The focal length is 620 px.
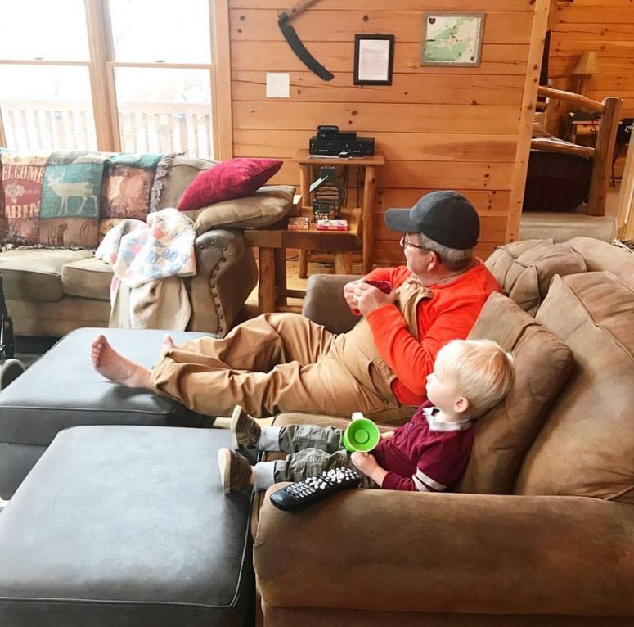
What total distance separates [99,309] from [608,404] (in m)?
2.38

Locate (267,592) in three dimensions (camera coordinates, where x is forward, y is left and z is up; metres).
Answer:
(1.06, 0.08, -0.48)

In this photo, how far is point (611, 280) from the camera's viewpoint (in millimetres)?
1413

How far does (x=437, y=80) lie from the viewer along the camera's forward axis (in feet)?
12.7

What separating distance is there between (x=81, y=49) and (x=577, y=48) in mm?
5402

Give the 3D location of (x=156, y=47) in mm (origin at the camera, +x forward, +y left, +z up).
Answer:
(4105, 1068, 1773)

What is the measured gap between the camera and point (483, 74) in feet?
12.6

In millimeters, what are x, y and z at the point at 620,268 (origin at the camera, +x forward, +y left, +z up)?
(1556, -766, 115)

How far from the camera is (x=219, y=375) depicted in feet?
5.97

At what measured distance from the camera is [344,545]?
3.34 ft

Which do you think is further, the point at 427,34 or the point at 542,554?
the point at 427,34

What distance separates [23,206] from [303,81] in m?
1.86

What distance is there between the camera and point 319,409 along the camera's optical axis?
1738 millimetres

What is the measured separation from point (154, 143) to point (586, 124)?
16.2 feet

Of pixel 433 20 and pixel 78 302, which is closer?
pixel 78 302

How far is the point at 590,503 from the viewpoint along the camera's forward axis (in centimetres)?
107

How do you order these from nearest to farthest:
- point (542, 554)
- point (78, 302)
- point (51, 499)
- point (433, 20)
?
point (542, 554)
point (51, 499)
point (78, 302)
point (433, 20)

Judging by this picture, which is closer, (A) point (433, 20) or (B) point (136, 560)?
(B) point (136, 560)

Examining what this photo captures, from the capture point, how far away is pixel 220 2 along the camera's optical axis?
379 centimetres

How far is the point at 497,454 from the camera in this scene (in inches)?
47.6

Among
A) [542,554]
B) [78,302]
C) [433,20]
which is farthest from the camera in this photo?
[433,20]

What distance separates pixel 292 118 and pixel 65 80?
5.20 ft

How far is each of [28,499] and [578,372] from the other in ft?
3.85
